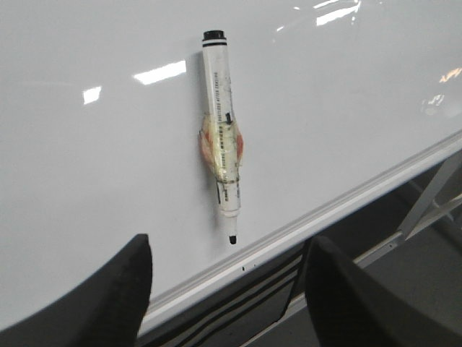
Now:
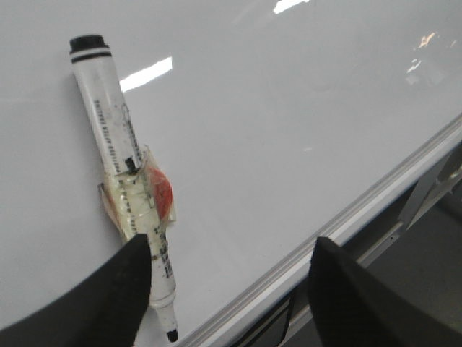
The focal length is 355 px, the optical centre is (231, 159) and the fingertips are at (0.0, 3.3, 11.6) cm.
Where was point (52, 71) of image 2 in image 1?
[184, 49]
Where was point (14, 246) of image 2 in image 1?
[145, 160]
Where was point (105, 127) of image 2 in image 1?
[217, 90]
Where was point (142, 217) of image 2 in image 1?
[229, 153]
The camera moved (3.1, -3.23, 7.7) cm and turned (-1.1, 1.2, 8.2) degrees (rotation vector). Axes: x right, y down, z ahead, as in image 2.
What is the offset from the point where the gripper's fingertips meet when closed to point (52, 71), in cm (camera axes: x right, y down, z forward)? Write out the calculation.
Match in image 1: (184, 49)
Lens distortion: small
Corrected for the turn = (184, 49) rotated by (1.1, -1.2, -8.2) degrees = (160, 50)
Shift in x = 160 − 52 = 108 px
Pixels from centre = 160 − 231 = -71 px
Depth = (focal length × move right − pixels from centre × move ahead) / shift = (355 × 3.1 − (-71) × 7.7) / 108 = (1100.5 − (-546.7)) / 108 = 1647.2 / 108 = 15.3 cm
Right of the camera = (x − centre x) × depth / focal length = (52 − 231) × 15.3 / 355 = -7.7 cm
Down from the camera = (y − centre y) × depth / focal length = (71 − 159) × 15.3 / 355 = -3.8 cm
From the fingertips = (right, down, depth) − fingertips = (-7.7, -3.8, 15.3) − (0.0, 3.3, 11.6) = (-7.7, -7.1, 3.7) cm
Between the fingers? no
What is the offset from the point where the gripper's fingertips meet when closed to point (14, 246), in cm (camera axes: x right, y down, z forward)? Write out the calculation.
Match in image 1: (145, 160)
Lens distortion: small
Corrected for the turn = (145, 160) rotated by (1.1, -1.2, -8.2) degrees = (138, 166)
Shift in x = 138 − 14 = 124 px
Pixels from centre = 138 − 231 = -93 px
Depth = (focal length × move right − pixels from centre × move ahead) / shift = (355 × 3.1 − (-93) × 7.7) / 124 = (1100.5 − (-716.1)) / 124 = 1816.6 / 124 = 14.6 cm
Right of the camera = (x − centre x) × depth / focal length = (14 − 231) × 14.6 / 355 = -8.9 cm
Down from the camera = (y − centre y) × depth / focal length = (246 − 159) × 14.6 / 355 = 3.6 cm
From the fingertips = (right, down, depth) − fingertips = (-8.9, 3.6, 14.6) − (0.0, 3.3, 11.6) = (-8.9, 0.3, 3.0) cm
Between the fingers? no
